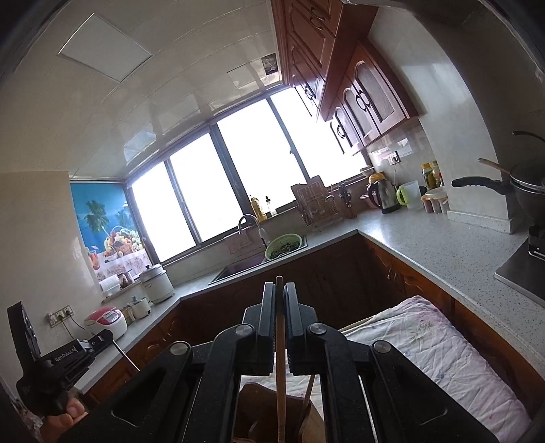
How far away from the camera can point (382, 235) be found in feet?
3.069

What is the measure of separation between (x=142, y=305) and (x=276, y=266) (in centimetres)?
107.5

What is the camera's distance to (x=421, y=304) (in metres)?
0.445

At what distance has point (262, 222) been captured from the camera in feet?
6.188

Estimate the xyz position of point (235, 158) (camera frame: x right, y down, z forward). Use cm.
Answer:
(-43.3, -77.7, 205.2)

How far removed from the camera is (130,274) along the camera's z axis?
1.760 meters

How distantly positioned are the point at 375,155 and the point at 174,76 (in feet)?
5.946

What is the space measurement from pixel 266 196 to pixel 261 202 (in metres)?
0.072

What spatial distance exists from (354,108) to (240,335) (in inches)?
54.27

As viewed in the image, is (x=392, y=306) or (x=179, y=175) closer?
(x=392, y=306)

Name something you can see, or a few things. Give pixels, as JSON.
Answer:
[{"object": "wooden chopstick", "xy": [280, 368]}, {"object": "stove", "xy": [523, 271]}]

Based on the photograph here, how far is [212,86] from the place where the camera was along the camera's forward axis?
4.585 ft

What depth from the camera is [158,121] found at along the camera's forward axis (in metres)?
1.492

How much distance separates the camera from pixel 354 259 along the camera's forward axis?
1.307m

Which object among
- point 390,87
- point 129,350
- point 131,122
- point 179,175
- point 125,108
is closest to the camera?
point 390,87

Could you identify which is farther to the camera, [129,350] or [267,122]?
[267,122]

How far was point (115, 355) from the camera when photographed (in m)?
0.740

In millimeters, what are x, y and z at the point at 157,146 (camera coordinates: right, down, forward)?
(-1347, -988, 1941)
